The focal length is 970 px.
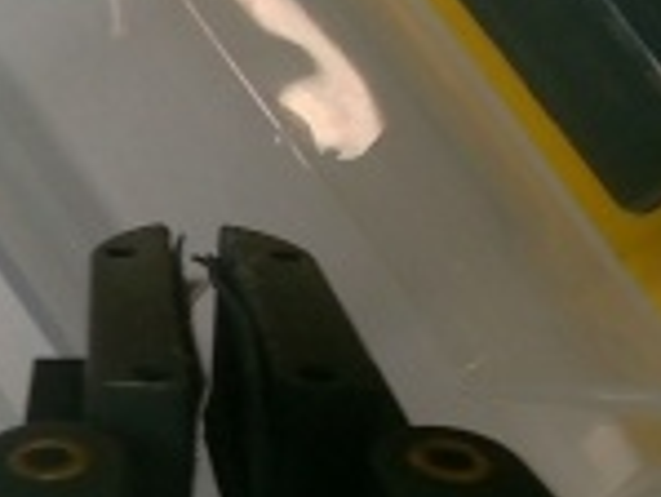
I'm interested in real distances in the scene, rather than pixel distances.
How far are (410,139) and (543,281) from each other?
4.0cm

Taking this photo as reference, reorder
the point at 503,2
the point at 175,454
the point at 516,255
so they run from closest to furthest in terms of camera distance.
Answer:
1. the point at 175,454
2. the point at 503,2
3. the point at 516,255

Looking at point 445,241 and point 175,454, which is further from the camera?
point 445,241

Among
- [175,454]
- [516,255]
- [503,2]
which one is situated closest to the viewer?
[175,454]

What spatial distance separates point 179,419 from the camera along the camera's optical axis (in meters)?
0.076

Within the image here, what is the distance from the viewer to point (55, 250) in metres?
0.193

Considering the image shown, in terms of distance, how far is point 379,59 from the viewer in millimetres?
215

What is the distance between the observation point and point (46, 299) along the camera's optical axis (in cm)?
19.2

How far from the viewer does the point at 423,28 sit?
0.642 feet

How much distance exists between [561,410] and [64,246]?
0.356ft

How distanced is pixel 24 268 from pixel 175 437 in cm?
12.6

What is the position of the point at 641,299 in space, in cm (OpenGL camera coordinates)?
(5.5, -1.0, -19.1)

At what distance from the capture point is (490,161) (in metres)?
0.201

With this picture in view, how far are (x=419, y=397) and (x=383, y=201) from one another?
0.136 ft

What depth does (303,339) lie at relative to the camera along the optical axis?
0.276 ft

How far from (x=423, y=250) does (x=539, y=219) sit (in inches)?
0.97

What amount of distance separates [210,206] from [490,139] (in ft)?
0.185

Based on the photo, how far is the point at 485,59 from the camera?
0.631 feet

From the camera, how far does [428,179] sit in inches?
8.42

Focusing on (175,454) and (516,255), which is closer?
(175,454)

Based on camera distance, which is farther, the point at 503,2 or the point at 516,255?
the point at 516,255

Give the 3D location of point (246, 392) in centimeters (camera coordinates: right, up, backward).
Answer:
(-0.7, -1.3, -8.4)

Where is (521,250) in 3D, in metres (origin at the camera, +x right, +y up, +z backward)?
(0.038, -0.001, -0.213)
